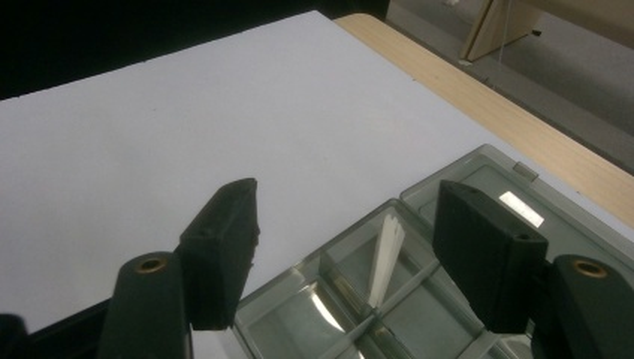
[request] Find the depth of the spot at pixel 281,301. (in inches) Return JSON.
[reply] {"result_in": 8.3}
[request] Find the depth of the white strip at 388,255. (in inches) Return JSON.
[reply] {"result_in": 8.8}
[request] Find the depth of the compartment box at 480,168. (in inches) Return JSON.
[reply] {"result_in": 11.3}
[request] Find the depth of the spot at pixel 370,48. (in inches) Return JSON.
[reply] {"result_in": 16.4}
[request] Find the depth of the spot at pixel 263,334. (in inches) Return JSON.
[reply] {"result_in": 8.1}
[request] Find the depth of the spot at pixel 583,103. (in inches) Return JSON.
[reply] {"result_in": 60.2}
